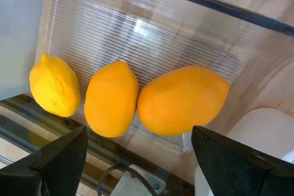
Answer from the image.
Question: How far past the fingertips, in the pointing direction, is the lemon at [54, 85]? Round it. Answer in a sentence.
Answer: For the fingertips to be even with the lemon at [54, 85], the arm must advance 8 cm.

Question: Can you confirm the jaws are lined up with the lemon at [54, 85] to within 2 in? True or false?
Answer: false

